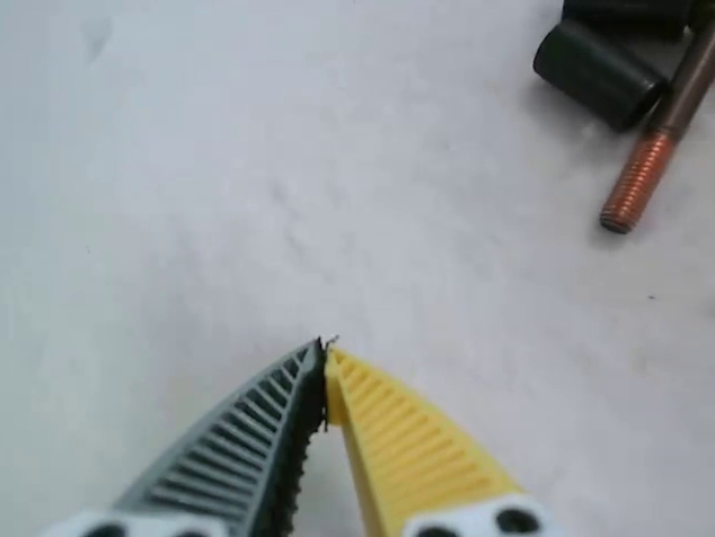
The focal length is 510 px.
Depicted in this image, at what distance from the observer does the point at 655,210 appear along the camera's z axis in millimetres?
151

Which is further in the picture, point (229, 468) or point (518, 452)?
point (518, 452)

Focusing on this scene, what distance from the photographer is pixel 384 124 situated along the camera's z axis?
197 millimetres

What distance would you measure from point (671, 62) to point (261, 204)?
0.151m

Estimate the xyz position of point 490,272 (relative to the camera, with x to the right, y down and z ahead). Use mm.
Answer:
(44, 1, 167)

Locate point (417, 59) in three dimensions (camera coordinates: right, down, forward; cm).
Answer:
(2.3, -8.0, 19.6)

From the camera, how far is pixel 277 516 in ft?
0.284

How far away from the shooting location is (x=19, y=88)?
288mm

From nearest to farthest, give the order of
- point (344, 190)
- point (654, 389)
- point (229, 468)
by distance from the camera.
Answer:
point (229, 468) < point (654, 389) < point (344, 190)

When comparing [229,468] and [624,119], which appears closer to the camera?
[229,468]

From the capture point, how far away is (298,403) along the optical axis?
4.25 inches

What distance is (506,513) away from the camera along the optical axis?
0.077 metres

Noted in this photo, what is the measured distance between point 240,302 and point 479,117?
0.371 ft

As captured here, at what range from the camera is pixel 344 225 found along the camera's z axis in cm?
19.1

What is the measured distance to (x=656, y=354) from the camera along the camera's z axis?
0.469 feet

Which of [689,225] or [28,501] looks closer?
[689,225]

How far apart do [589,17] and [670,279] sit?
0.087 metres

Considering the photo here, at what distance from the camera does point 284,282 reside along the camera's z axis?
0.194 meters

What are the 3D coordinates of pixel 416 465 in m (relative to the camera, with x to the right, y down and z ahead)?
(0.010, 0.035, 0.090)

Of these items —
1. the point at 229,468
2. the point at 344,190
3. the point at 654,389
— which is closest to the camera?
the point at 229,468

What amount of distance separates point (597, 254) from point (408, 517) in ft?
0.356
